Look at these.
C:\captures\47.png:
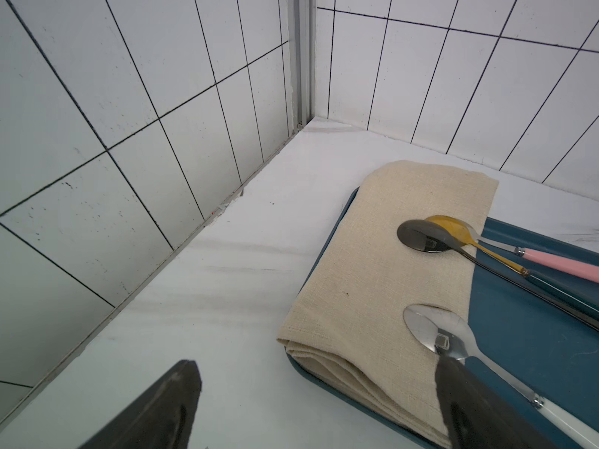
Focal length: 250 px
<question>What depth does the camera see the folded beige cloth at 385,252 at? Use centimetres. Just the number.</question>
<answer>24.9</answer>
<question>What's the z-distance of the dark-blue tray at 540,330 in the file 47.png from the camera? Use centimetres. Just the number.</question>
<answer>21.1</answer>
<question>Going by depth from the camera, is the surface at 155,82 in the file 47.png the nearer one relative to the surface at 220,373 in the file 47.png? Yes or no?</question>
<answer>No.</answer>
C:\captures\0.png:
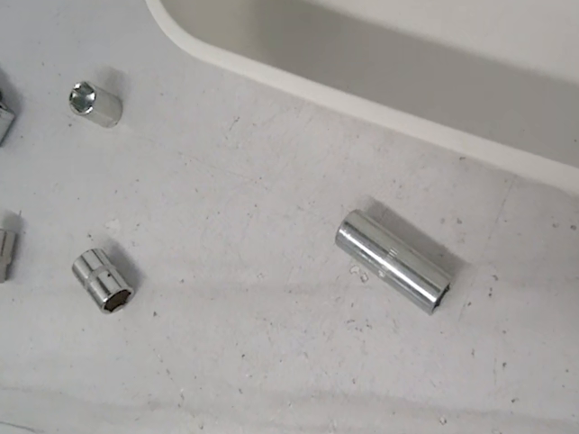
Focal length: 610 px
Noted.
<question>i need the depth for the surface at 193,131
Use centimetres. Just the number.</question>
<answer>29.6</answer>
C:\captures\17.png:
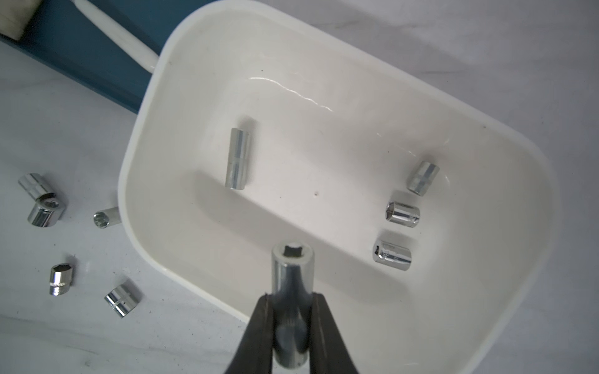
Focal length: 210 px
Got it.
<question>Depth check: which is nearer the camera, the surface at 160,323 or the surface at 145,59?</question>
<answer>surface at 145,59</answer>
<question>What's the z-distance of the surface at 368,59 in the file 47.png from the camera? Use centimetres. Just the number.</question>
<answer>39.7</answer>
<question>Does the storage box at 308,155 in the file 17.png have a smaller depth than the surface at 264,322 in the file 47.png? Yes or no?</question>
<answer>Yes.</answer>
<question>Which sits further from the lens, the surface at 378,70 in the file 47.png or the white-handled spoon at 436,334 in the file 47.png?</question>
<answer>surface at 378,70 in the file 47.png</answer>
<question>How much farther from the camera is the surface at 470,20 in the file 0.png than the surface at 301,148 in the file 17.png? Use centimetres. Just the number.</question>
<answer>6.4</answer>
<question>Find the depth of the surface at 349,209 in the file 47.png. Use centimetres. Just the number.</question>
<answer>28.4</answer>
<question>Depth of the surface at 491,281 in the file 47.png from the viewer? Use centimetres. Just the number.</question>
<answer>24.0</answer>
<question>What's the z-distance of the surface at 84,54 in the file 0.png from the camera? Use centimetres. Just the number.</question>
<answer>33.1</answer>
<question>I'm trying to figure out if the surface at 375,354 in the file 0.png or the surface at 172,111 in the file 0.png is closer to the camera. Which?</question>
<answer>surface at 375,354 in the file 0.png</answer>
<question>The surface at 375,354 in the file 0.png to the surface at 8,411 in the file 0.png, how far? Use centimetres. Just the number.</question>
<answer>19.2</answer>
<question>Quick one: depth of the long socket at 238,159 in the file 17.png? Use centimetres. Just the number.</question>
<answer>17.9</answer>
